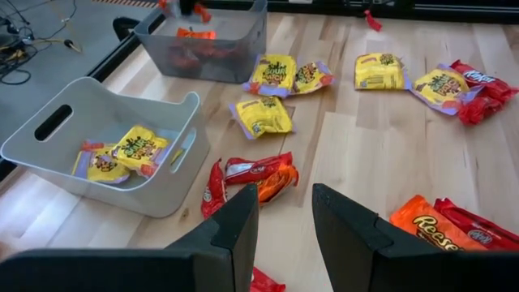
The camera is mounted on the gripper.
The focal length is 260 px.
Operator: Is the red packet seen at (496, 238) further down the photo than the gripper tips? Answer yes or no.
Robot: Yes
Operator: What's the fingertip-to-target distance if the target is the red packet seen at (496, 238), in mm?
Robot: 249
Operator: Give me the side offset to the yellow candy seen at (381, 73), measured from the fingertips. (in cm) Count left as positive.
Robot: -17.0
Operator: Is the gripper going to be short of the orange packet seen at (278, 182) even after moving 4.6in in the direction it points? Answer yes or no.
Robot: Yes
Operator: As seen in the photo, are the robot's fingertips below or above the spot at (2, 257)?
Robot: Above
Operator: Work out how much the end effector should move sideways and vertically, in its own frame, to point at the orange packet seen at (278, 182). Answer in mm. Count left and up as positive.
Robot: -7, -76
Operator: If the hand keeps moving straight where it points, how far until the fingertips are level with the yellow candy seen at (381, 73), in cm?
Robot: 31.4
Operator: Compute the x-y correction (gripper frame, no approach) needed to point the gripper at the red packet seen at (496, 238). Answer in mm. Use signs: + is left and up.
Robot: -204, -103
